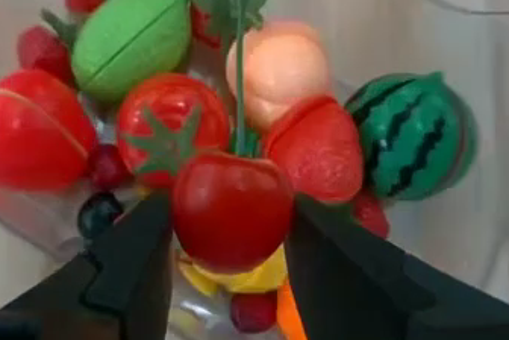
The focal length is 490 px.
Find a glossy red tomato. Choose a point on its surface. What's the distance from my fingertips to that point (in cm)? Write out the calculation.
Where the fingertips would meet: pixel (230, 212), depth ≈ 11.0 cm
Glossy red tomato: pixel (232, 210), depth ≈ 9.2 cm
Ahead = object depth - fingertip depth = 9.2 - 11.0 = -1.8 cm
Right of the fingertips ≈ -0.1 cm
Down from the fingertips ≈ -0.3 cm
Distance = √(ahead² + right² + down²) = √((-1.8)² + (-0.1)² + (-0.3)²) = 1.8 cm
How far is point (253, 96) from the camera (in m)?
0.239
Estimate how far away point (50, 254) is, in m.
0.253
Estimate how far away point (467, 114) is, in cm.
22.4
